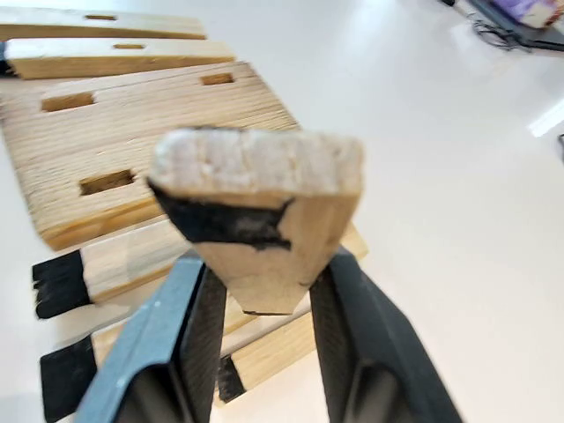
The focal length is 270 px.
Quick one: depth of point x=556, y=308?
28.1 cm.

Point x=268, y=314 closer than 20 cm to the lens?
Yes.

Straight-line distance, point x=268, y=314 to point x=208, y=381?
4.8 cm.

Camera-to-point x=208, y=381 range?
7.1 cm.

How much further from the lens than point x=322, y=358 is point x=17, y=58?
14.1 cm.

